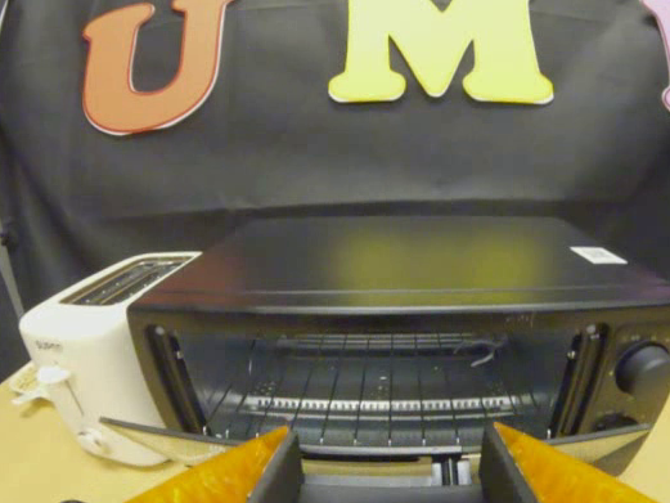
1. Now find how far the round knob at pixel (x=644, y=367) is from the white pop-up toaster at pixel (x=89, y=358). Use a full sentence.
The 3D distance between the white pop-up toaster at pixel (x=89, y=358) and the round knob at pixel (x=644, y=367) comes to 339 millimeters.
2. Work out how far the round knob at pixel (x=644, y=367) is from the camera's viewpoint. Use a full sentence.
The round knob at pixel (x=644, y=367) appears at a camera distance of 158 millimeters.
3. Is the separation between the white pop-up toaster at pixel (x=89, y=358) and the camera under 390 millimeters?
yep
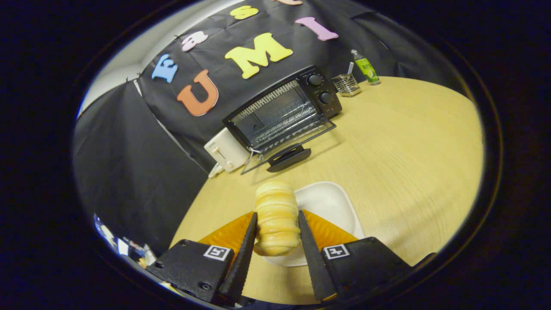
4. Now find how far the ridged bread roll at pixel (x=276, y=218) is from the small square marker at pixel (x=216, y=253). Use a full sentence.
The 3D distance between the small square marker at pixel (x=216, y=253) and the ridged bread roll at pixel (x=276, y=218) comes to 68 millimeters.
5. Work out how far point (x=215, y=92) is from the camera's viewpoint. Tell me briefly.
Point (x=215, y=92) appears at a camera distance of 663 millimeters.
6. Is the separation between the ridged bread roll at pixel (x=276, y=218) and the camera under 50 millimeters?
nope
